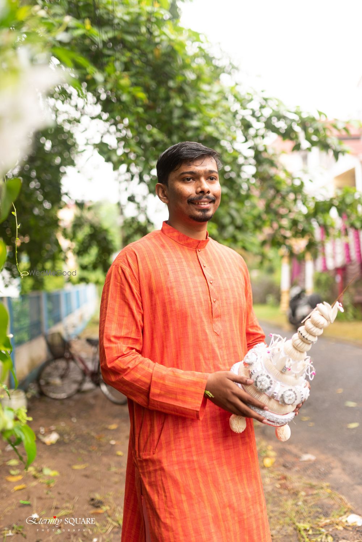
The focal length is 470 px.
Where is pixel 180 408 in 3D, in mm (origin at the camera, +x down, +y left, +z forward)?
(460, 3, 1559)

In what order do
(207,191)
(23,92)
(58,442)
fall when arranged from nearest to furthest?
1. (23,92)
2. (207,191)
3. (58,442)

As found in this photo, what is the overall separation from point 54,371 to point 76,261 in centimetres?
190

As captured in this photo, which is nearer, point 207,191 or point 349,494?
point 207,191

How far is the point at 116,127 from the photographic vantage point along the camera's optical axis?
4.47m

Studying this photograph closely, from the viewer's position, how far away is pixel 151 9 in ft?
12.3

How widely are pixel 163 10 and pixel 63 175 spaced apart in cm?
322

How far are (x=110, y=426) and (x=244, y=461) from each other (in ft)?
13.5

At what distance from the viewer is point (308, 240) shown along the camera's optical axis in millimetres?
5969

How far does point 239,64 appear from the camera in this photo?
20.0 ft

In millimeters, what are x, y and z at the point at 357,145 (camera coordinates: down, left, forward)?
(-1780, -2497, 6590)

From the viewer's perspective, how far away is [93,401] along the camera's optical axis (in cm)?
648

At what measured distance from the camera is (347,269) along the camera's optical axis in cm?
1600

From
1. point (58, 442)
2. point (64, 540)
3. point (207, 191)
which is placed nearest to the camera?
point (207, 191)

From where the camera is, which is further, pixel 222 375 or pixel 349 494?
pixel 349 494

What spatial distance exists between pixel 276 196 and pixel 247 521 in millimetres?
4702

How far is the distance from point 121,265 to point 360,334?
11.5 metres

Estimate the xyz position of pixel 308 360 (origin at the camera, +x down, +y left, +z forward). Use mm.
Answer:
(297, -422, 1539)

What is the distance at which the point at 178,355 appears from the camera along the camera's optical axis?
5.60 ft

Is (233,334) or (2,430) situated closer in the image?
(2,430)

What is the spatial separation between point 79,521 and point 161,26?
3.96 meters

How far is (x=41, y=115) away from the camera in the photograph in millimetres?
944

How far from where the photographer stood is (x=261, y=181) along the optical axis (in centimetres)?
588
